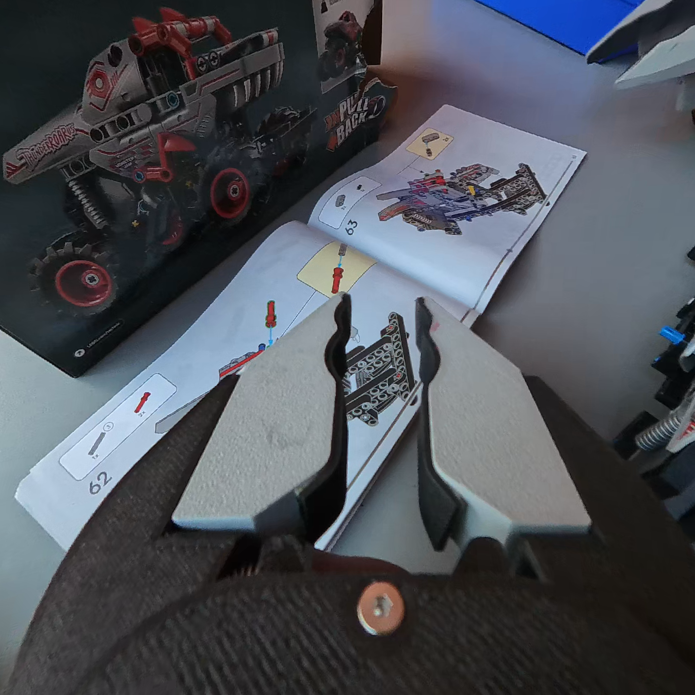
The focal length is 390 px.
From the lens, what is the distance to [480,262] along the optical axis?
8.53 inches

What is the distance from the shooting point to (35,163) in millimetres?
150

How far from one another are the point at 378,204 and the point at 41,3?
165mm

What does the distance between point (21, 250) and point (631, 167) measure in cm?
37.6

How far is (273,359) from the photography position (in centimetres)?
10.2

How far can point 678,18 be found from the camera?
224mm

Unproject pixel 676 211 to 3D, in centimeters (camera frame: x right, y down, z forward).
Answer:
(23.3, -9.6, 24.9)

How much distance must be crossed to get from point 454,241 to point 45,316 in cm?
20.5

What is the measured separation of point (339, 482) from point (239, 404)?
29mm

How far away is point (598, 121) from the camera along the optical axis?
12.11 inches

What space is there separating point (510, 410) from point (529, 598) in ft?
0.13

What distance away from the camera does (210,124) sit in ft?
0.63

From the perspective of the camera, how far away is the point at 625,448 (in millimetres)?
161

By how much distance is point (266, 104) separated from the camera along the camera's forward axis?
0.686 ft

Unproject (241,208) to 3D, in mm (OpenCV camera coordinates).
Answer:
(-60, -83, 236)

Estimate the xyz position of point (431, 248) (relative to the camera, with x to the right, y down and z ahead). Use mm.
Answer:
(51, -59, 226)

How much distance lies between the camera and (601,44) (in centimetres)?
23.1

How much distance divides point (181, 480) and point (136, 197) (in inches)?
6.18
